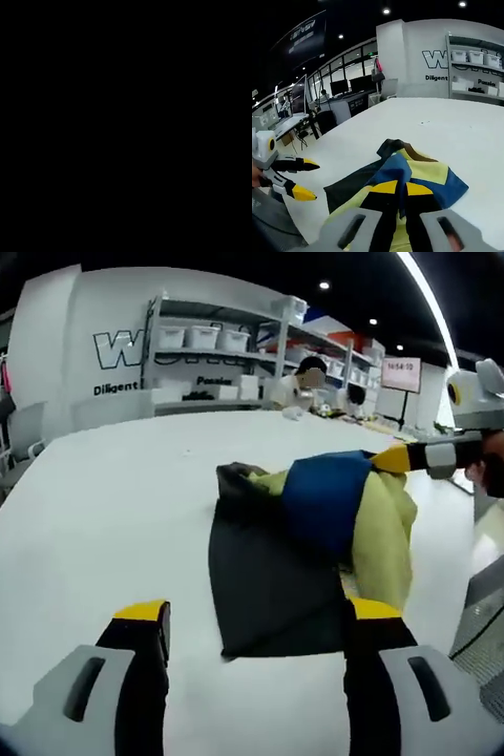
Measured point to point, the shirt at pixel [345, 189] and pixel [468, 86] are 239.0 centimetres apart.
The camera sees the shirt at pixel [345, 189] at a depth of 22.9 centimetres.
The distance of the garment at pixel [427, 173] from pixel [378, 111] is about 61.0 centimetres.
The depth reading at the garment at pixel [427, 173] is 20.5 centimetres.
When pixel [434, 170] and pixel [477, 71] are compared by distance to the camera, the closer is pixel [434, 170].
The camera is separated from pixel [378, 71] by 247.1 centimetres.
